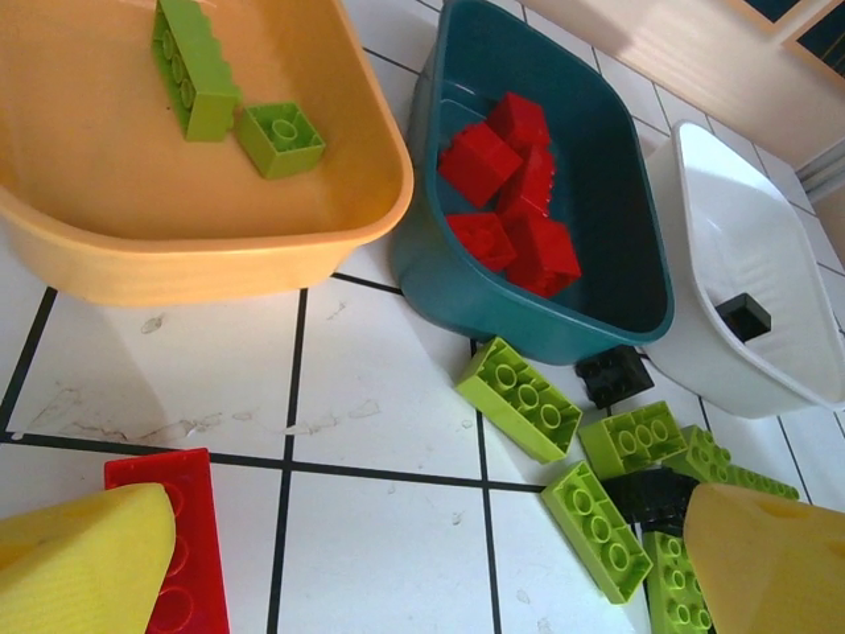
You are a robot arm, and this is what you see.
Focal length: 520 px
Is the red lego at [479, 161] less wide than 90 millimeters?
yep
For a robot that picked up the orange tray at [127, 214], which way would it carry it to reach the red lego at [479, 161], left or right in the frame?
right
